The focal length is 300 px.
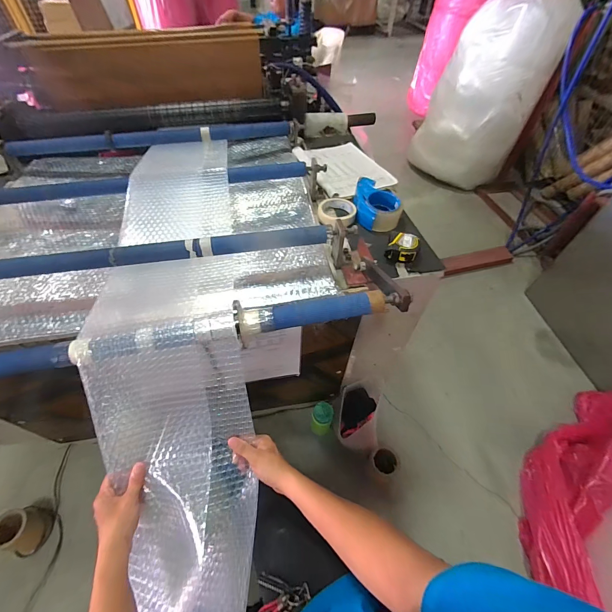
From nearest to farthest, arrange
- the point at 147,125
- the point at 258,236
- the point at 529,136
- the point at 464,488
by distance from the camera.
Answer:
the point at 258,236
the point at 147,125
the point at 464,488
the point at 529,136

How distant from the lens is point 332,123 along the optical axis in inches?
40.96

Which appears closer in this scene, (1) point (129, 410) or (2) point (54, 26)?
(1) point (129, 410)

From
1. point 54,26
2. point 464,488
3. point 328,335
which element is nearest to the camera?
point 328,335

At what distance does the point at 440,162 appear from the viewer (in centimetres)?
225.0

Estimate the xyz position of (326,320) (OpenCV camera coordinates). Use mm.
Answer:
(30, 22, 474)

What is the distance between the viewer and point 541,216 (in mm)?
1994

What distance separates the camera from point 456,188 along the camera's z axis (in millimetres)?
2292

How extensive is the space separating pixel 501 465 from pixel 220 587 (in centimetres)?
110.2

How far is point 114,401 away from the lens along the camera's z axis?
17.14 inches

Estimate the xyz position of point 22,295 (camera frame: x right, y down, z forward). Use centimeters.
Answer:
(-57.8, -2.2, 57.6)

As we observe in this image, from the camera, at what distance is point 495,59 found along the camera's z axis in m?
1.75

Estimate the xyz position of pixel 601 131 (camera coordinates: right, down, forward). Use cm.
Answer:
(178.2, -105.9, 189.5)

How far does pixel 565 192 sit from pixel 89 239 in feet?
9.06

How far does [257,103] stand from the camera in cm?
97.9

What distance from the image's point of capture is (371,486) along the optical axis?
1.11 meters

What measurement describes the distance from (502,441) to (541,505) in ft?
0.74

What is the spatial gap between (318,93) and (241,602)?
1.38m

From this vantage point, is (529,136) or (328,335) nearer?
(328,335)

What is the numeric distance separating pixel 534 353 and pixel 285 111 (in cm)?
151.4

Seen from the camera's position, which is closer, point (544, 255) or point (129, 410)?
point (129, 410)

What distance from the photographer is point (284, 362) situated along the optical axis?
795 millimetres

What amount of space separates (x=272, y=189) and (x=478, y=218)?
77.54 inches
